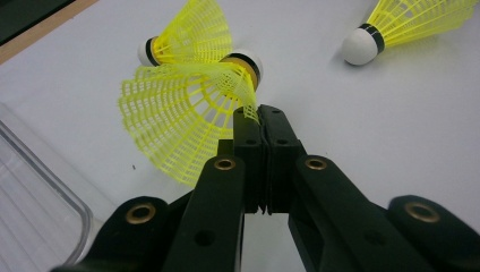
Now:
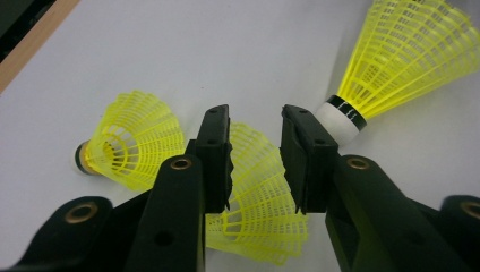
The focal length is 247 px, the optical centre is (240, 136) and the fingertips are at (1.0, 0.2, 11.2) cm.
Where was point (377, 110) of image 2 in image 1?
[396, 41]
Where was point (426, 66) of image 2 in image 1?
[438, 12]
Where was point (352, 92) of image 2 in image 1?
[381, 23]
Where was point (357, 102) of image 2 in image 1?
[383, 31]
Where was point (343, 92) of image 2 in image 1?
[374, 22]
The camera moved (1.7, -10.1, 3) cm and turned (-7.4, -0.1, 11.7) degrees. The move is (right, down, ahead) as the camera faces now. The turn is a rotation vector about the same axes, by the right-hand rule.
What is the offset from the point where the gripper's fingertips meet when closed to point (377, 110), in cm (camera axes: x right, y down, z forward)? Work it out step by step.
Match in image 1: (396, 41)
Lens distortion: small
With the camera's turn undone = (396, 41) rotated by (7.4, 0.1, -11.7) degrees = (380, -31)
Disparity in y = -31 − 110 = -141 px
Pixels from centre = -31 − 136 = -167 px
Depth = (focal length × move down − pixels from centre × move ahead) / disparity = (247 × (-10.1) − (-167) × 3) / (-141) = (-2494.7 − (-501)) / (-141) = -1993.7 / (-141) = 14.1 cm
Right of the camera = (x − centre x) × depth / focal length = (377 − 240) × 14.1 / 247 = 7.8 cm
Down from the camera = (y − centre y) × depth / focal length = (110 − 136) × 14.1 / 247 = -1.5 cm
Offset = (right, down, depth) − fingertips = (7.8, -1.5, 14.1) − (1.0, 0.2, 11.2) = (6.8, -1.7, 2.9) cm
If I closed now, would that point be between the fingertips? no
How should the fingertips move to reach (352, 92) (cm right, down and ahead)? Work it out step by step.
Match in image 1: (381, 23)
Lens distortion: small
With the camera's turn undone = (381, 23) rotated by (7.4, 0.1, -11.7) degrees = (362, -48)
Disparity in y = -48 − 92 = -140 px
Pixels from centre = -48 − 136 = -184 px
Depth = (focal length × move down − pixels from centre × move ahead) / disparity = (247 × (-10.1) − (-184) × 3) / (-140) = (-2494.7 − (-552)) / (-140) = -1942.7 / (-140) = 13.9 cm
Right of the camera = (x − centre x) × depth / focal length = (352 − 240) × 13.9 / 247 = 6.3 cm
Down from the camera = (y − centre y) × depth / focal length = (92 − 136) × 13.9 / 247 = -2.5 cm
Offset = (right, down, depth) − fingertips = (6.3, -2.5, 13.9) − (1.0, 0.2, 11.2) = (5.3, -2.7, 2.7) cm
If I closed now, would that point be between the fingertips? no
